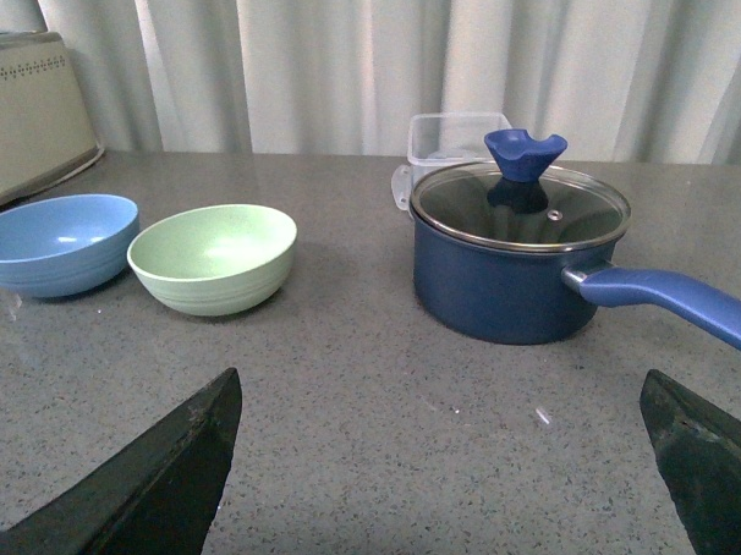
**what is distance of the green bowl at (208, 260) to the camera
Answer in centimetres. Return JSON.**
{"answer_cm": 45.4}

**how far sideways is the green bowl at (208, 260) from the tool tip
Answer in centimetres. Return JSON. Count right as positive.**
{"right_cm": -18.0}

